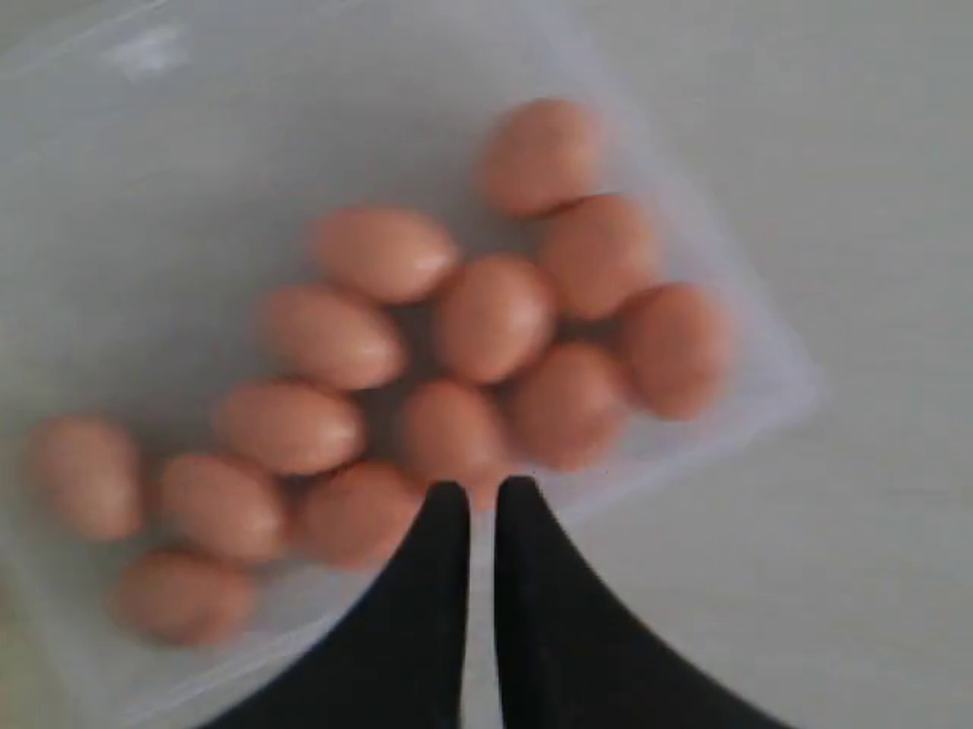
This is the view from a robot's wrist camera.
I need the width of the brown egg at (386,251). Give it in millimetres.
54
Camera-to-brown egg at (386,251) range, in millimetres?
295
